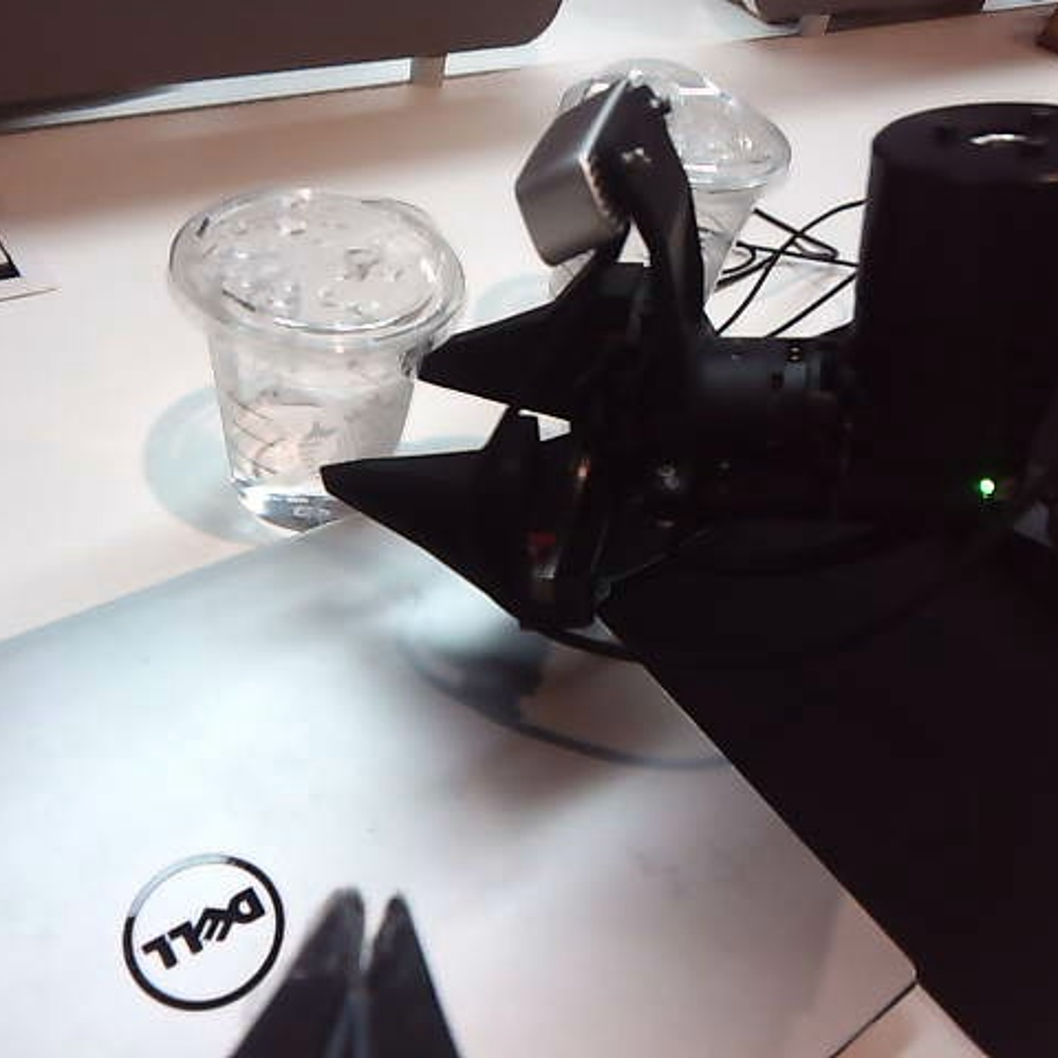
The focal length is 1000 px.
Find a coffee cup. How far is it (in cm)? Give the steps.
Location: (314, 355)
Opposite edges: (214, 381), (464, 304)
Size in the image = √((464 − 214)² + (381 − 304)²) = 262 px
Physical size ≈ 8.8 cm
Depth = focal length × physical size / size in the image = 1000 × 8.8 / 262 = 33.6 cm
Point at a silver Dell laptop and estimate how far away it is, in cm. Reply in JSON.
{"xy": [78, 838], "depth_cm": 27.2}
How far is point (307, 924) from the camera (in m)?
0.264
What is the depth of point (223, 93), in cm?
63.7
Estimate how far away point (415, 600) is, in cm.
34.7
